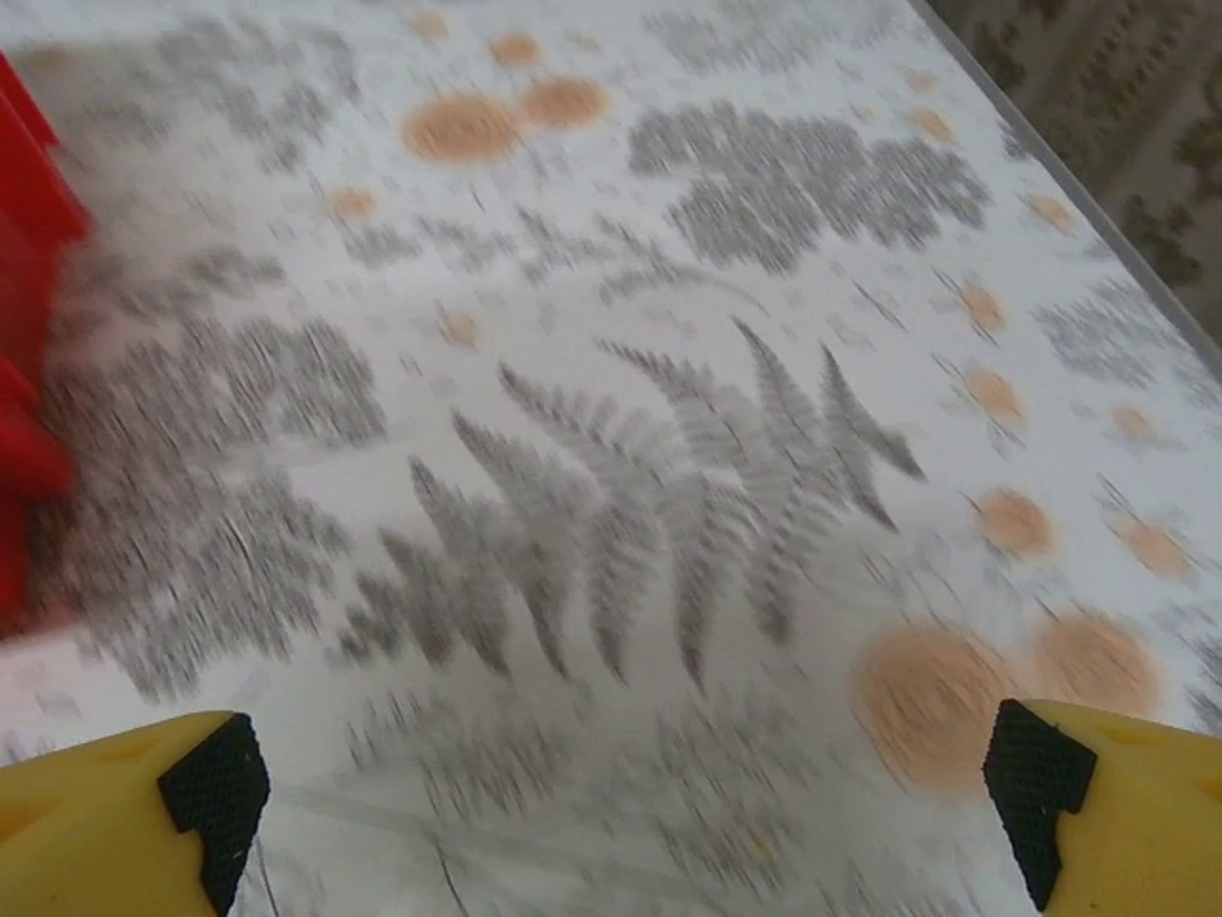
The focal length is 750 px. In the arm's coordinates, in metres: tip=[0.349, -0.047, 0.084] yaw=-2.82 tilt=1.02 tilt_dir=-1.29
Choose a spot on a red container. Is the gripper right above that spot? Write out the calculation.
Red container: at (44, 218)
Where the gripper would land: (599, 820)
Gap right in the picture: about -0.158 m
Gap up in the picture: about 0.152 m
Picture right, in the arm's axes = (cos(yaw), sin(yaw)) = (cos(-2.82), sin(-2.82)) = (-0.949, -0.316)
Picture up, in the arm's axes = (-sin(yaw), cos(yaw)) = (0.316, -0.949)
Move = gap right * picture right + gap up * picture up = -0.158 * (-0.949, -0.316) + 0.152 * (0.316, -0.949) = (0.198, -0.094) m
Target = tip + move = (0.349, -0.047) + (0.198, -0.094) = (0.547, -0.141) m
Distance to move = sqrt(0.198^2 + (-0.094)^2) = 0.219 m
Lined up (within 0.02 m)? 0.219 >= 0.02, so no
